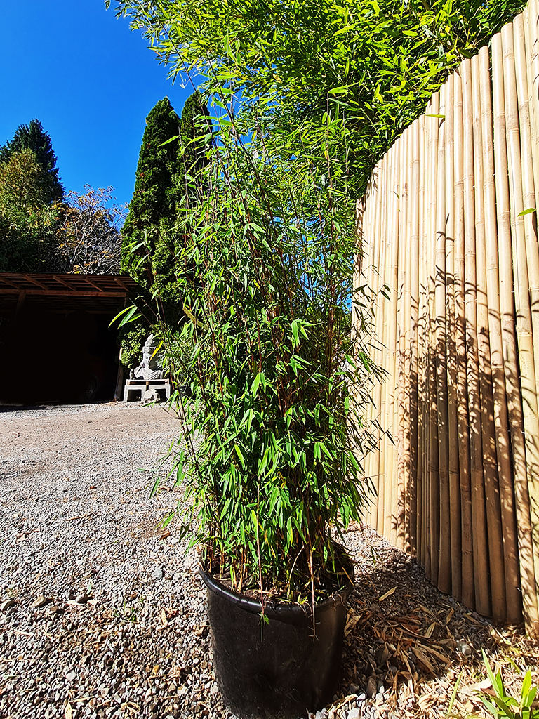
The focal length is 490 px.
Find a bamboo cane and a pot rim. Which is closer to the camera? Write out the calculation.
Bamboo cane: at (496, 354), depth ≈ 189.6 cm
Pot rim: at (273, 607), depth ≈ 158.3 cm
Depths: 158.3 < 189.6
Closer: pot rim
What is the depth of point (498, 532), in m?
1.860
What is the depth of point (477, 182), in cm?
197.6
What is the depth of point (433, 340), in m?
2.128
